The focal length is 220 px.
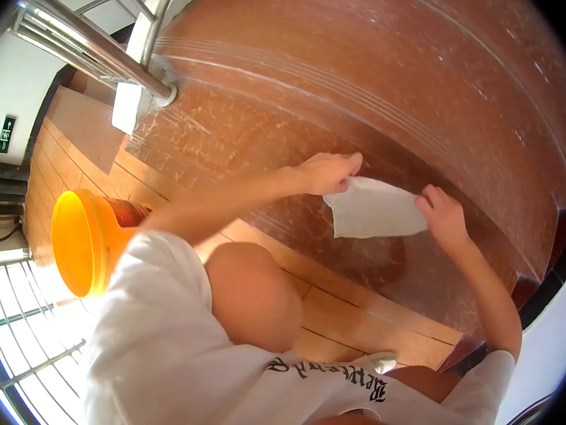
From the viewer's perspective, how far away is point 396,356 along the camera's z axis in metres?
0.650

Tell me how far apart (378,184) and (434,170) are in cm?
14.1

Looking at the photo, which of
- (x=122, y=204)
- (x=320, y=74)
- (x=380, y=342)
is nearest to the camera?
(x=320, y=74)

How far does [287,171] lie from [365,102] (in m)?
0.219

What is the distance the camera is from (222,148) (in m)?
0.556

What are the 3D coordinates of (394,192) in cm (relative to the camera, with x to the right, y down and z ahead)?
(23.4, -4.1, 41.2)

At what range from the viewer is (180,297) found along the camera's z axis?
0.181m

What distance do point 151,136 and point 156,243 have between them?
21.53 inches

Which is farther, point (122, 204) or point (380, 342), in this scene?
point (380, 342)

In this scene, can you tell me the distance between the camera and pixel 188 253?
0.238 m

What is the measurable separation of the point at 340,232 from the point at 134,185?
83.6 cm

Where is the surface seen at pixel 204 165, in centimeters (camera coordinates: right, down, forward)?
(-21.5, -13.1, 56.2)

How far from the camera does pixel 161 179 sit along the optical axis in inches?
30.08

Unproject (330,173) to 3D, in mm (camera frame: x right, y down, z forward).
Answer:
(86, -69, 381)

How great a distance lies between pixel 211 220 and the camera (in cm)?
33.1

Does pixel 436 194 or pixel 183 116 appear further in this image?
pixel 183 116

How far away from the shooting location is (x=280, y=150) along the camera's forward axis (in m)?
0.541

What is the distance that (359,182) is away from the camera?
0.434 meters

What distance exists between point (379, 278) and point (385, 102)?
1.418 feet

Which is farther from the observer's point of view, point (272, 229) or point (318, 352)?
point (318, 352)

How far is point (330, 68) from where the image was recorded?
1.259 feet

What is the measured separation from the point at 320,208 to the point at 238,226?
35.5cm

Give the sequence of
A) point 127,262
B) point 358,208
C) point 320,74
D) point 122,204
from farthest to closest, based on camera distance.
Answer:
point 122,204, point 358,208, point 320,74, point 127,262
